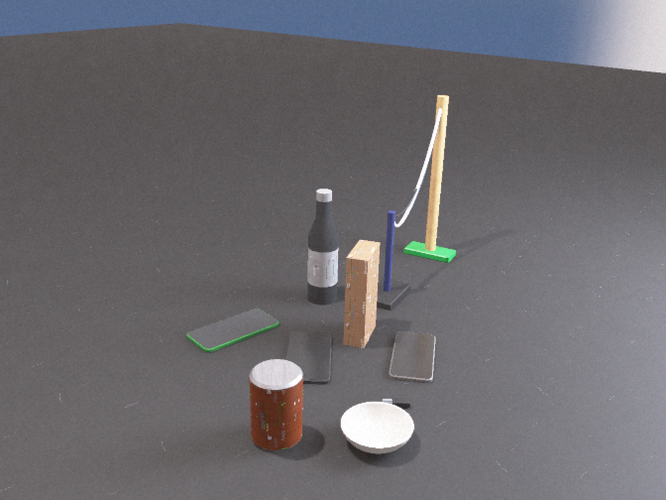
[request] Find which of the can near 276,405 and the phone near 232,330 lies farther from the camera.
[reply] the phone
[request] Work out how far the surface at 369,296 is from the camera's viewpoint.
[reply] 1.21 meters
[request] How much distance separates the camera from the bowl near 377,427?
[reply] 1.01 meters
